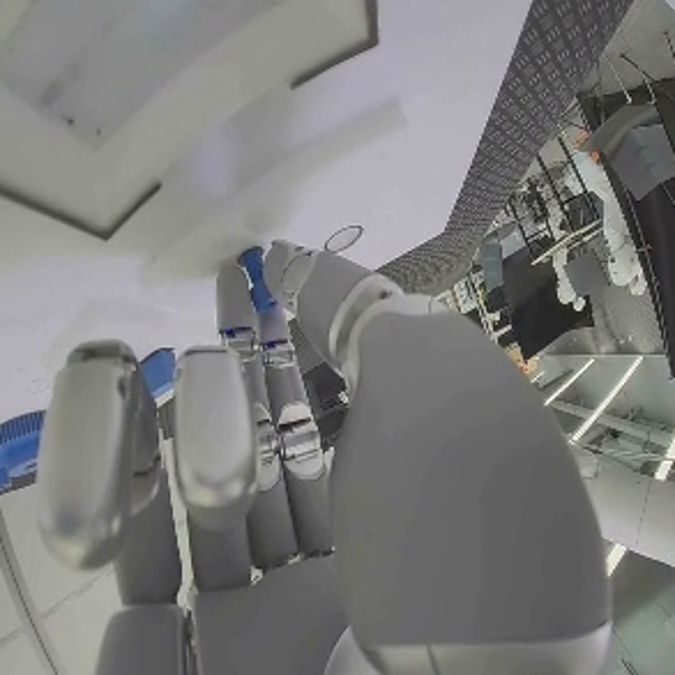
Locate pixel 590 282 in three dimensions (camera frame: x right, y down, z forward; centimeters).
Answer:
(183.2, -36.1, 178.5)

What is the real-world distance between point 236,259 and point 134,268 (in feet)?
0.131

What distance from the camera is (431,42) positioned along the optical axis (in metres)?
0.072

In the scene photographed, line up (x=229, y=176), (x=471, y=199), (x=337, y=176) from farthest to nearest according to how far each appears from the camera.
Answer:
(x=471, y=199)
(x=337, y=176)
(x=229, y=176)

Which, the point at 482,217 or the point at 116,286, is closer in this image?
the point at 116,286

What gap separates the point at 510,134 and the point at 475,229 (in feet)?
0.513

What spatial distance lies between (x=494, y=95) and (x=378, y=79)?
0.065 meters

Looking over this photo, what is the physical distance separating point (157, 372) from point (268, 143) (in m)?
0.117

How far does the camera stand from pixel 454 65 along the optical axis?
0.084m

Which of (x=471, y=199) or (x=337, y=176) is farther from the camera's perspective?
(x=471, y=199)

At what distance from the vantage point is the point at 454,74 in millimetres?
89

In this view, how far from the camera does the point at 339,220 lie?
0.452ft

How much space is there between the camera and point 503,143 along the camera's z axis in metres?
0.150

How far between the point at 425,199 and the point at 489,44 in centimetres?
9.0

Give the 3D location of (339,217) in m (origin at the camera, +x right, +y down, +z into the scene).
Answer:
(0.001, -0.043, 0.135)

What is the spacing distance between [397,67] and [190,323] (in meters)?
0.128

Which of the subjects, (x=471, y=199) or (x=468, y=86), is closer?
(x=468, y=86)

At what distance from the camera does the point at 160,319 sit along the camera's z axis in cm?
13.0

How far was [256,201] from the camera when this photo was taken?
0.095 meters

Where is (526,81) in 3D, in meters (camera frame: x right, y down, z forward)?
(0.081, -0.092, 0.104)

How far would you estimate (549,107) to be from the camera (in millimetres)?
125

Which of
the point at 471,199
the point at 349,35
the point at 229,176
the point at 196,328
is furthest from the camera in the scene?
the point at 471,199

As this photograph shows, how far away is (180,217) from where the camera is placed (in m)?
0.084
